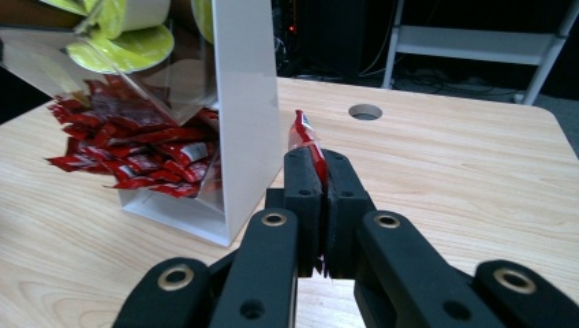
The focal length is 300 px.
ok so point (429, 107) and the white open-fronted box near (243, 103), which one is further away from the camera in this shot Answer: Of point (429, 107) and the white open-fronted box near (243, 103), the camera is farther from point (429, 107).
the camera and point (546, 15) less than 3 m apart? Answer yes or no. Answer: yes
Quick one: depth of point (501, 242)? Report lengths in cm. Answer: From the viewpoint of this photo, point (501, 242) is 26.1 cm away.
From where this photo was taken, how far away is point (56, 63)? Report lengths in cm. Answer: The range from the camera to point (56, 63) is 18.7 cm.
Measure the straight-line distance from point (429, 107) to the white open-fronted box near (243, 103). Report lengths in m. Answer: The 3D distance between point (429, 107) and the white open-fronted box near (243, 103) comes to 0.325 m.
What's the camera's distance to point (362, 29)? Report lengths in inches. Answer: From the lens, point (362, 29) is about 57.5 in away.
